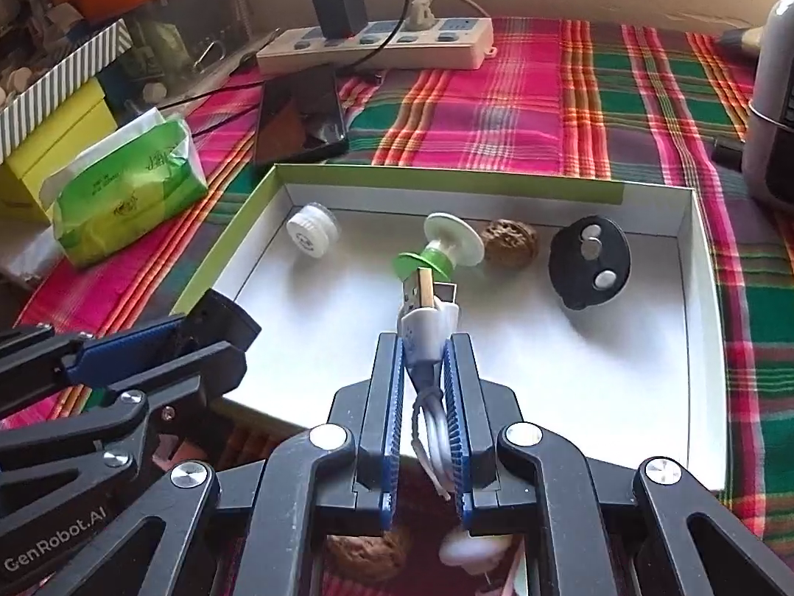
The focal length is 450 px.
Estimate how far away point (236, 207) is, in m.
0.30
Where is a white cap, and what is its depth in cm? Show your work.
Location: (312, 229)
Opposite edges: (297, 213), (330, 246)
Size in the image = √((330 - 297)² + (246 - 213)²) = 47 px
Actual size ≈ 2.6 cm
Depth = focal length × actual size / size in the image = 450 × 2.6 / 47 = 24.9 cm
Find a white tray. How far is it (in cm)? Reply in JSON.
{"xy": [627, 376], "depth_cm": 17.4}
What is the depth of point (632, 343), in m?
0.18
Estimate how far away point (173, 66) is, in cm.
48.2
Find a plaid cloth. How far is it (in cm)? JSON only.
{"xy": [611, 110], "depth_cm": 31.6}
